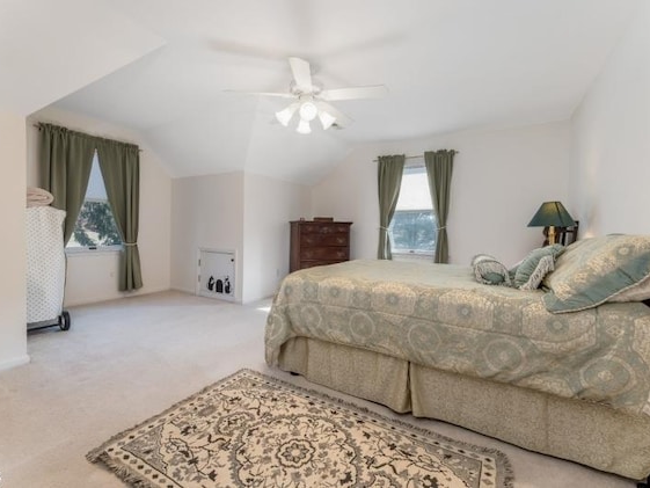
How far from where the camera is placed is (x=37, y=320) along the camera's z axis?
3.03 m

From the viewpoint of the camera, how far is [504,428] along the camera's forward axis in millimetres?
1734

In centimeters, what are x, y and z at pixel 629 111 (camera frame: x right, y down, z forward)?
(210, -91, 234)

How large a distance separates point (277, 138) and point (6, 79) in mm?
2835

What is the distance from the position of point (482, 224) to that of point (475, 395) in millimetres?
3466

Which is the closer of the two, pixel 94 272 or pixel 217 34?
pixel 217 34

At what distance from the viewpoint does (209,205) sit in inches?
199

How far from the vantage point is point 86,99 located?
3570 mm

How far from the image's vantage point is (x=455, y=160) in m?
4.88

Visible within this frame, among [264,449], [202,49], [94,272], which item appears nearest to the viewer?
[264,449]

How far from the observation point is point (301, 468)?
1.48 metres

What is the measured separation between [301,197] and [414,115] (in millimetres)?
2506

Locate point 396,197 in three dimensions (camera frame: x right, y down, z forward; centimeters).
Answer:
(114, -74, 523)

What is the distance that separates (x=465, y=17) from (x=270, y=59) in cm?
151

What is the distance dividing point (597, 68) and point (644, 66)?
106cm

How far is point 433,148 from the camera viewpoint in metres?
5.01

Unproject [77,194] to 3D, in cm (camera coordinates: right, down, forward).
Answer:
(-324, -65, 403)

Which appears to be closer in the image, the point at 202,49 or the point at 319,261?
the point at 202,49

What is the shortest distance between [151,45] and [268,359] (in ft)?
8.41

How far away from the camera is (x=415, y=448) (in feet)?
5.46

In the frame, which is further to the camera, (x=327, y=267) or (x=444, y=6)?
(x=327, y=267)

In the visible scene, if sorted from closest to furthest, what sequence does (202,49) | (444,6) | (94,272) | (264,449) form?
(264,449)
(444,6)
(202,49)
(94,272)

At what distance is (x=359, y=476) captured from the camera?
4.76ft
